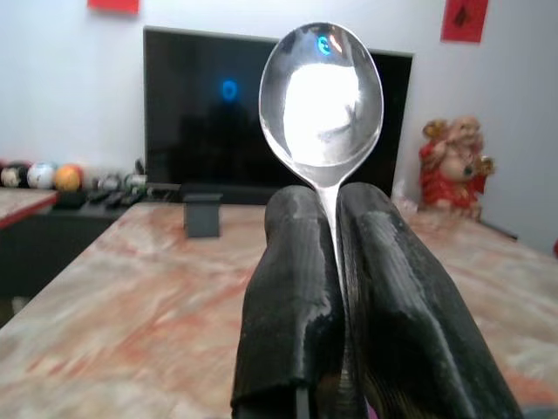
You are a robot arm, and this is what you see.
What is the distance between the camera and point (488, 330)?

Estimated at 423 mm.

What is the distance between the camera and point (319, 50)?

Estimated at 115 mm.

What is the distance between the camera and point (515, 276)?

Estimated at 588 mm.

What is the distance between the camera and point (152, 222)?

Estimated at 753 mm.

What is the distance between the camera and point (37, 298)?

Estimated at 434 mm.

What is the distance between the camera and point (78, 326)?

Estimated at 387 mm.

